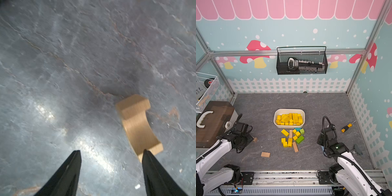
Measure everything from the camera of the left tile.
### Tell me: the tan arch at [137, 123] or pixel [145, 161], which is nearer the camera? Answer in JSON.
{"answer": "pixel [145, 161]"}

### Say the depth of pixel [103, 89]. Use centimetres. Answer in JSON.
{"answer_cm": 12.4}

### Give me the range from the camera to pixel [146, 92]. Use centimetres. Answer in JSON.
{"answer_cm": 12.9}

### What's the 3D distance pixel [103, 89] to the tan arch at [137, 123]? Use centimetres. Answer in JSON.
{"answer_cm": 5.4}

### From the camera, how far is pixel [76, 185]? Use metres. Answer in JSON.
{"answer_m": 0.091}

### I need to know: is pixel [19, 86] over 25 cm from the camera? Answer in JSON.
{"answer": false}

